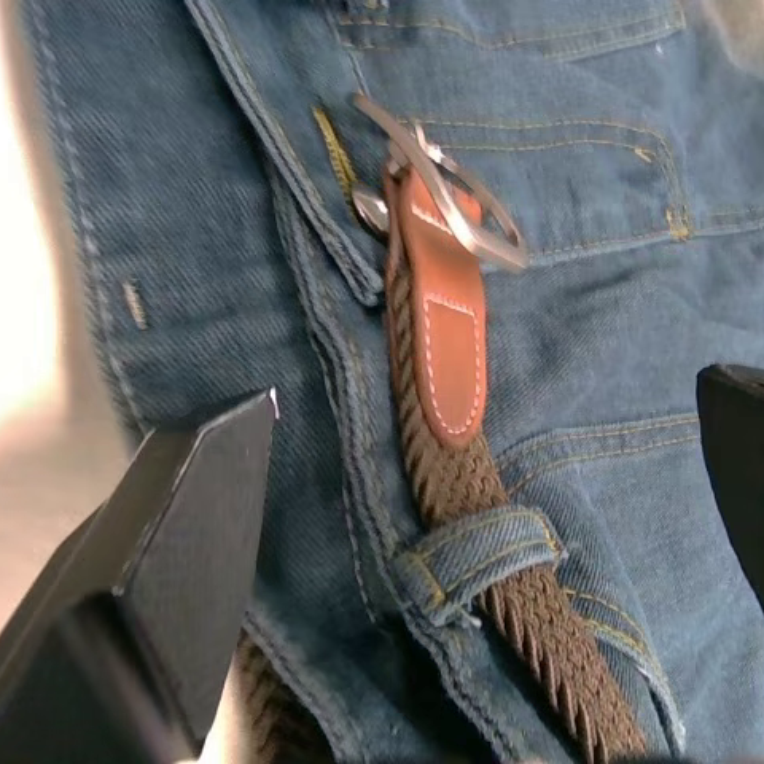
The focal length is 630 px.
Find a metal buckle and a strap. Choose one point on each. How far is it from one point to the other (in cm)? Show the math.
Metal buckle: at (411, 147), depth ≈ 13.4 cm
Strap: at (449, 465), depth ≈ 12.3 cm
Difference in the image plane ≈ 6.7 cm
Depth difference = 13.4 - 12.3 = 1.1 cm
Distance = √(difference in the image plane² + depth difference²) = √(6.7² + 1.1²) = 6.8 cm
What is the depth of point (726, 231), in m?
0.24
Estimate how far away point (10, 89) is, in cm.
10.4
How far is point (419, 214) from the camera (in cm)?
13.1
